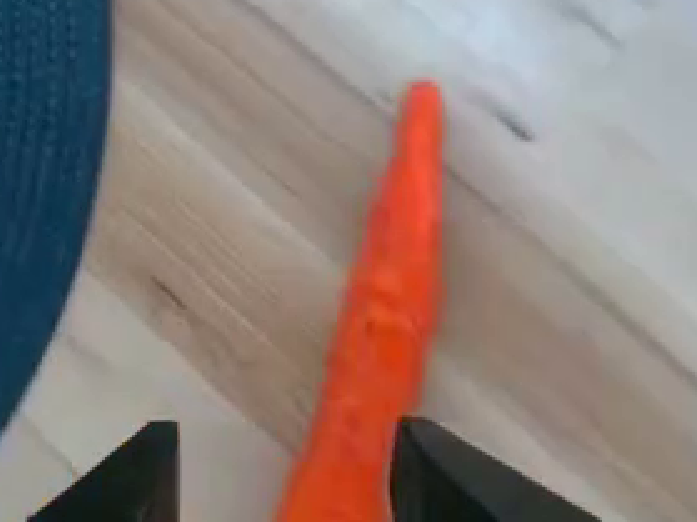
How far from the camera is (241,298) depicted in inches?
7.87

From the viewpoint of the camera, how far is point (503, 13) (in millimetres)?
191

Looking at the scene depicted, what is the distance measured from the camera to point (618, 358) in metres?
0.194

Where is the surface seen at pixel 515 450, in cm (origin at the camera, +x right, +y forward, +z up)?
(3.9, 19.8, -4.5)

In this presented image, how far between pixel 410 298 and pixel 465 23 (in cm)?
6.3

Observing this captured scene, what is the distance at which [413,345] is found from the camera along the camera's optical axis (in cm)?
18.2

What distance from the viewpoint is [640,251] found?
7.57 inches

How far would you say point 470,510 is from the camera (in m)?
0.080

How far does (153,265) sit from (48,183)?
0.034 metres

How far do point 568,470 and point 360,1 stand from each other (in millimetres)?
119

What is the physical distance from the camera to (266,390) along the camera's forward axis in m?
0.201

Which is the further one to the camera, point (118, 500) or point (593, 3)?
point (593, 3)

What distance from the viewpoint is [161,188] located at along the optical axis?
19.9 centimetres

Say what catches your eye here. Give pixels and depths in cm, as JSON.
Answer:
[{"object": "red pepper", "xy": [375, 398], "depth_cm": 17.9}]

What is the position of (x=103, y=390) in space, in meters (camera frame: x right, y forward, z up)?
(-0.065, 0.204, -0.034)

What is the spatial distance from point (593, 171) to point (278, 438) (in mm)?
96
